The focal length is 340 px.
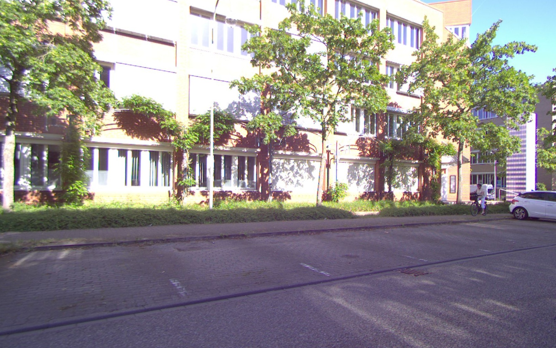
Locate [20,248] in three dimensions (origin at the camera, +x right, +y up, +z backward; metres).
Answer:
(-5.38, -1.50, -7.11)

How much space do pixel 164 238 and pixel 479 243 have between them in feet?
27.8

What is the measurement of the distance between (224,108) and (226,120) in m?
0.90

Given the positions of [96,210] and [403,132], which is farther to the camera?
[403,132]

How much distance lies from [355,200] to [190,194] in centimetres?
1008

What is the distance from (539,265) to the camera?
260 inches

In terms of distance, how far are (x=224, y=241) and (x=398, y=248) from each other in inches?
172

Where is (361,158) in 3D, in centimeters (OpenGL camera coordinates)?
(572, 100, -2317)

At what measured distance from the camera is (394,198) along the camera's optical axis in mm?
23080

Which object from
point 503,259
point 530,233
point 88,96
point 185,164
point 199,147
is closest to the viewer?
point 503,259

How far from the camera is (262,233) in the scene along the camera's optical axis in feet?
32.8

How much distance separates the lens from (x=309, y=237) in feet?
31.9

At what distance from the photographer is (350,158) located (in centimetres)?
2266

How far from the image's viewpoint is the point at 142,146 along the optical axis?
16208mm

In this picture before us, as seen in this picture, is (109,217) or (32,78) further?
(109,217)

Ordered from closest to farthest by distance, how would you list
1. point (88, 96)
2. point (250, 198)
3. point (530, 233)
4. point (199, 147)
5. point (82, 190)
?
point (88, 96) < point (530, 233) < point (82, 190) < point (199, 147) < point (250, 198)

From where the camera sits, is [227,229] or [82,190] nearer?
[227,229]

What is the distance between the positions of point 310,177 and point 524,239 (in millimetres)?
12457

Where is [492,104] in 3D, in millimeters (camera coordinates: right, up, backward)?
(13285, 4096, -20943)

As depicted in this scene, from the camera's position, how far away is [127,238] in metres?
8.24

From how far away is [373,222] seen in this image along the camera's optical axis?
1252 centimetres

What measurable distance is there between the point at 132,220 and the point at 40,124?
701 centimetres

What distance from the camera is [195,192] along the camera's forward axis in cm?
1729
